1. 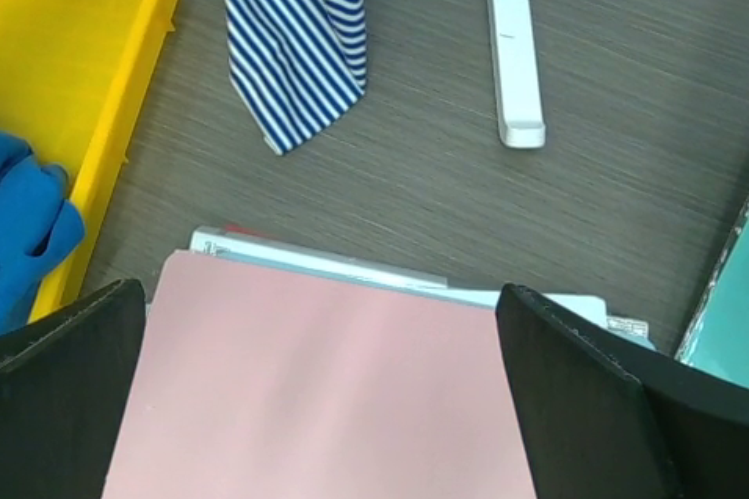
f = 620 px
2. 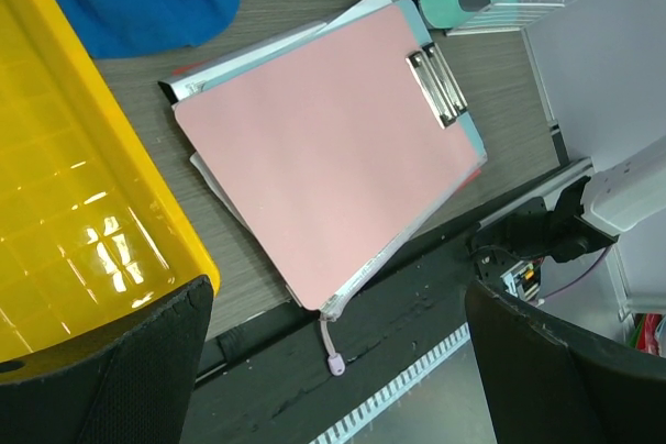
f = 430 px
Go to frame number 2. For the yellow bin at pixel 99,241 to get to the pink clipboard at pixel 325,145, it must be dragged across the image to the right.
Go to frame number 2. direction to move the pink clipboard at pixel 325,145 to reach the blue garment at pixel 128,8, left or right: left
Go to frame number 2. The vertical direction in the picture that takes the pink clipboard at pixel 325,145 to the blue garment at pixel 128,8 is up.
